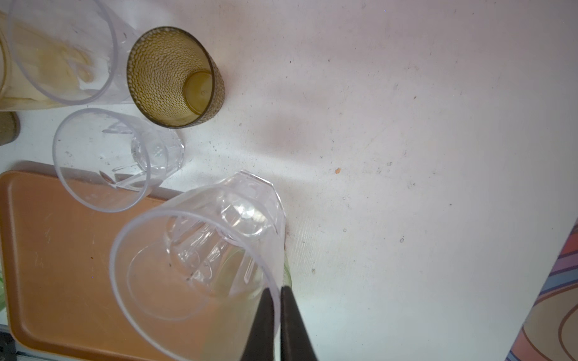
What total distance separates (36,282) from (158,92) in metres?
0.339

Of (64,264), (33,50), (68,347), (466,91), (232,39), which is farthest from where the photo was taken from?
(68,347)

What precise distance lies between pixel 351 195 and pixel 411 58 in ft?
0.521

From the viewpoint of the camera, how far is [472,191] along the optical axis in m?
0.284

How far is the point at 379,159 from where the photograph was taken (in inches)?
10.62

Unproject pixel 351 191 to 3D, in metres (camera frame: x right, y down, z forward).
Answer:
(0.078, 0.013, 0.277)

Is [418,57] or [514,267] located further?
[514,267]

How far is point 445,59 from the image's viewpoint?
24.8 centimetres

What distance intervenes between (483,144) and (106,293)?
53.5 centimetres

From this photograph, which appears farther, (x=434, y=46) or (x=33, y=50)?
(x=434, y=46)

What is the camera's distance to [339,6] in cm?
23.0

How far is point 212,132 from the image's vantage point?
25.3 centimetres

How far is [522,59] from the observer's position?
0.828 feet

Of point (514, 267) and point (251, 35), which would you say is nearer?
point (251, 35)

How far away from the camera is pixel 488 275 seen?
0.313 metres

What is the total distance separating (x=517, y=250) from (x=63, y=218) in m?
0.609

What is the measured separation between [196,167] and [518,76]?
384mm

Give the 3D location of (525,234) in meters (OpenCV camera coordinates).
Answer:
(0.306, 0.066, 0.301)

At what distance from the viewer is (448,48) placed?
9.67 inches

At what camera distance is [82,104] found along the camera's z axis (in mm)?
159

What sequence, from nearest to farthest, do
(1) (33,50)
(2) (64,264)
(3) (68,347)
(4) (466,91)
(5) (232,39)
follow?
1. (1) (33,50)
2. (5) (232,39)
3. (4) (466,91)
4. (2) (64,264)
5. (3) (68,347)

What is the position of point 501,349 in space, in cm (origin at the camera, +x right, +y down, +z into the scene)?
(31.5, 23.5, 34.4)

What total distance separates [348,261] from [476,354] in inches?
9.82
